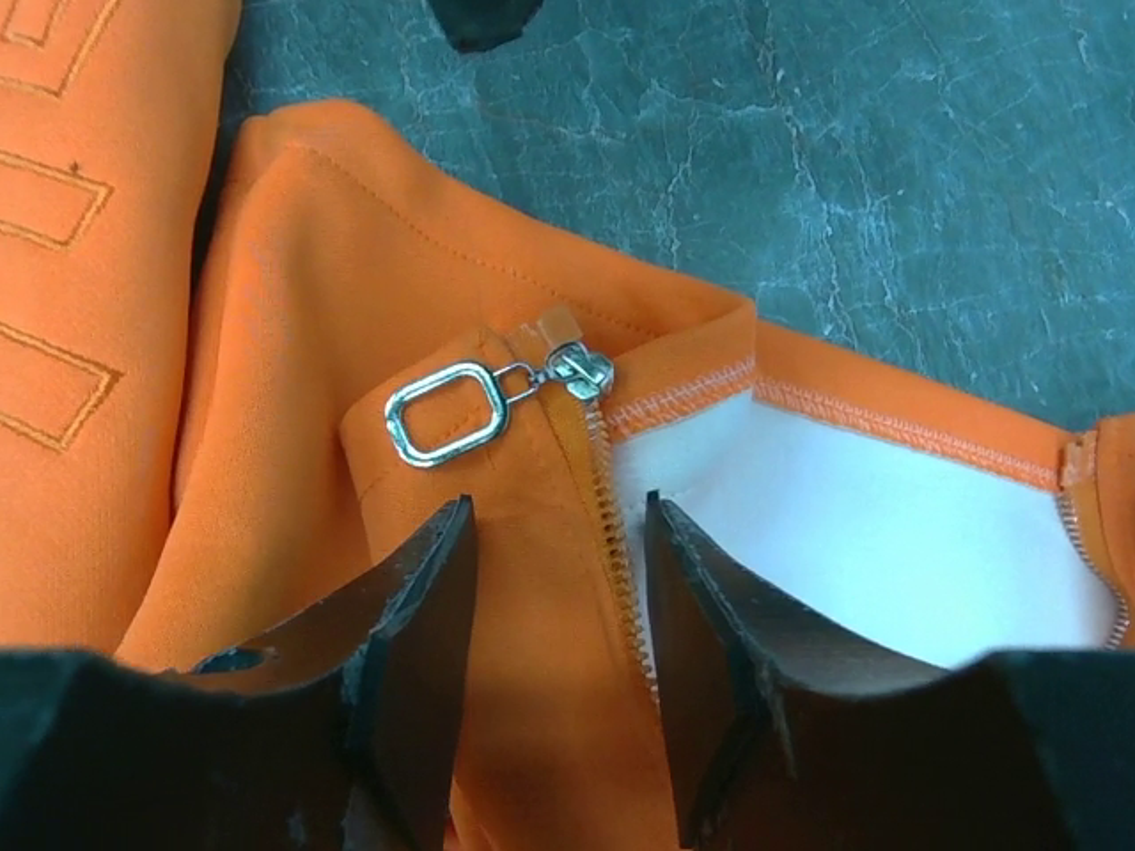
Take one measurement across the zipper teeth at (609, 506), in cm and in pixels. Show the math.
Actual size ~ 5.3 cm
Edge pixels: (590, 403), (640, 671)
Size in the image = sqrt((640 - 590)**2 + (671 - 403)**2) = 273 px
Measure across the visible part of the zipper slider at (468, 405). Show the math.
Actual size ~ 4.5 cm
Edge pixels: (390, 437), (599, 353)
Size in the image = sqrt((599 - 390)**2 + (437 - 353)**2) = 225 px
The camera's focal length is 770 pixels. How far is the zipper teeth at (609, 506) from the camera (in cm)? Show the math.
Distance = focal length * actual size / size in the image = 770 * 5.3 / 273 = 14.9 cm
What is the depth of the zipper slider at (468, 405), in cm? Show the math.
Distance = focal length * actual size / size in the image = 770 * 4.5 / 225 = 15.4 cm
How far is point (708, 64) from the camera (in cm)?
22.3
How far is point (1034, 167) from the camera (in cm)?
24.9
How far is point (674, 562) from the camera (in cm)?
11.0
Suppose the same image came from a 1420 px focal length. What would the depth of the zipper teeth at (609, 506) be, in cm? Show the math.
Distance = focal length * actual size / size in the image = 1420 * 5.3 / 273 = 27.6 cm
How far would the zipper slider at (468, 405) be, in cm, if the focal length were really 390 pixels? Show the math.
Distance = focal length * actual size / size in the image = 390 * 4.5 / 225 = 7.8 cm
